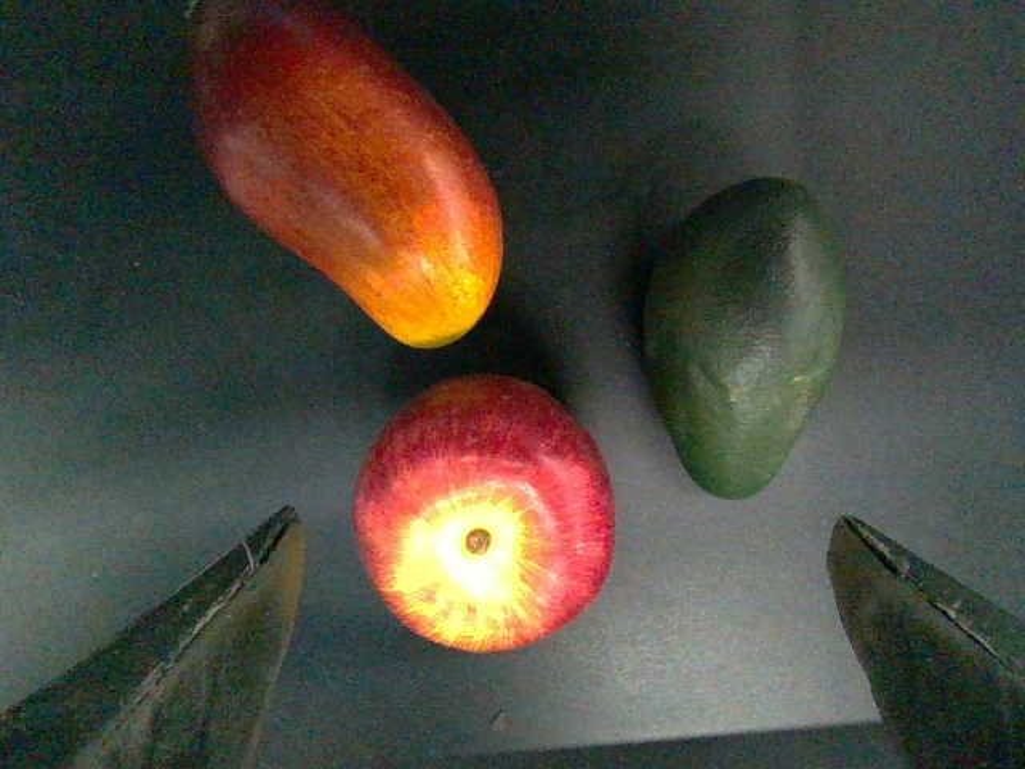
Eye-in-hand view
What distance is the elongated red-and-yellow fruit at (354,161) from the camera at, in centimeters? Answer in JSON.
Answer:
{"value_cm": 17.1}
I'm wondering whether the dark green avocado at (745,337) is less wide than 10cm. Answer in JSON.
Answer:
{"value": true}
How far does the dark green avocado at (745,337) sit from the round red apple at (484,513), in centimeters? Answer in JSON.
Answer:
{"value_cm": 8.4}
